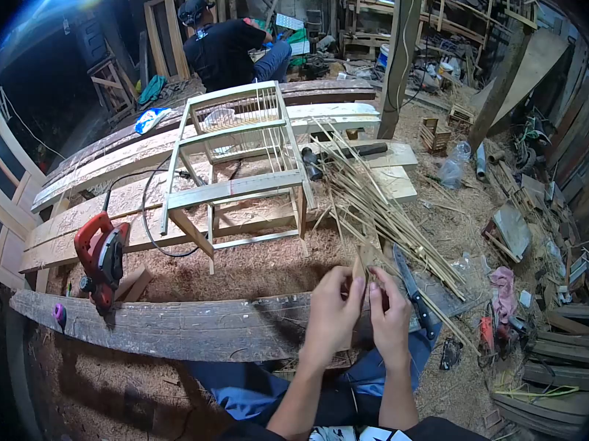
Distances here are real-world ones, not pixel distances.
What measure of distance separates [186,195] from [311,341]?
27.4 cm

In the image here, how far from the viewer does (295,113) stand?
0.745m

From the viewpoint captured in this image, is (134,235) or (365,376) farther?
(134,235)

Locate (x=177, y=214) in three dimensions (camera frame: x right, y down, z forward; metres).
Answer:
(-0.188, -0.010, 0.331)

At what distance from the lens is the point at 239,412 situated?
1.165 feet

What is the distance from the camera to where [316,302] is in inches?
12.27

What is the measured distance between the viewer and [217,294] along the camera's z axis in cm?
83.2

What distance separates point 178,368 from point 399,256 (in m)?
1.015

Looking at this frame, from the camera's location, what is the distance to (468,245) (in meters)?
1.037

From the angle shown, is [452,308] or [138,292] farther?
[138,292]

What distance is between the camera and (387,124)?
1194 mm

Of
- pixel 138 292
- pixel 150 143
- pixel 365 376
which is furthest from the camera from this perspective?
pixel 138 292

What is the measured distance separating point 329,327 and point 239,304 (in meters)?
0.218

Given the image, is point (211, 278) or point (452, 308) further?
point (211, 278)

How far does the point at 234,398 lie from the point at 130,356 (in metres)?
0.835

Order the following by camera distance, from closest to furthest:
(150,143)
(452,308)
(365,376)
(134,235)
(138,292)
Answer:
(452,308)
(365,376)
(134,235)
(150,143)
(138,292)

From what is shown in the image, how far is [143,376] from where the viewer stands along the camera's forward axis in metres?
0.720

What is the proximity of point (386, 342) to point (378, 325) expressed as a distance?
31 mm

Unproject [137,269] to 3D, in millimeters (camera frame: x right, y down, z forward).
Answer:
(-735, 226, 851)

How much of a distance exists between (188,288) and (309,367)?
72.7 centimetres

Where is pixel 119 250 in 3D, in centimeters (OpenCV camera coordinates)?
(-46.6, 7.8, 46.3)

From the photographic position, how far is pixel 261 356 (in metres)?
0.367

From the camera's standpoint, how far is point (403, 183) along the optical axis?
0.582 metres
